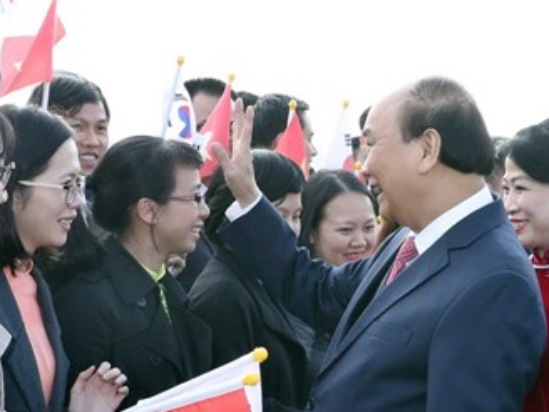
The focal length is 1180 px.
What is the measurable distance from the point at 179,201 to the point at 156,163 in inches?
6.2

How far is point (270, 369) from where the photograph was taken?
437cm

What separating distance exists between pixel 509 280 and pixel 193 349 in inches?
62.2

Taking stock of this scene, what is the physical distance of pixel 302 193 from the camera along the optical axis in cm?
513

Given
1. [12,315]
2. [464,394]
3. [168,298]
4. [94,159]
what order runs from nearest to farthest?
1. [464,394]
2. [12,315]
3. [168,298]
4. [94,159]

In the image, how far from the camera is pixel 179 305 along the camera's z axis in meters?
4.11

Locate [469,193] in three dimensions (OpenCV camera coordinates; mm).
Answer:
(494, -32, 3034)

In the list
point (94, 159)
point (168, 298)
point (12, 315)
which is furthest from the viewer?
point (94, 159)

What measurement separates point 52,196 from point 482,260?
1.33 m

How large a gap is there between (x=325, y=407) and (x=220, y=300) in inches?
54.6

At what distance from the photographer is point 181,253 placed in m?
4.21

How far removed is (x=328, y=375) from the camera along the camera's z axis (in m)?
2.99

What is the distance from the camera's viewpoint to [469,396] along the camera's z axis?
2636 mm

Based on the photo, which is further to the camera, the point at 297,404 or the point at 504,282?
the point at 297,404

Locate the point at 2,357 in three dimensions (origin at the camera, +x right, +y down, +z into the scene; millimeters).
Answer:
(-746, 416, 3201)

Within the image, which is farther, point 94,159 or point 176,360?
point 94,159

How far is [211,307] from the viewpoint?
4.25 m

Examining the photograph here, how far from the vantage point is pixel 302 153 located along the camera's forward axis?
642cm

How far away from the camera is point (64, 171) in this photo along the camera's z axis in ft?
11.5

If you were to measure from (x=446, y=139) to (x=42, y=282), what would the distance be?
1342 millimetres

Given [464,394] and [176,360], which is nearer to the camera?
[464,394]

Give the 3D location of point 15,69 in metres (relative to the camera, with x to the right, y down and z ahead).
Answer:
(-1.12, -0.59, 5.05)

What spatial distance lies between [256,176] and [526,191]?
1.29m
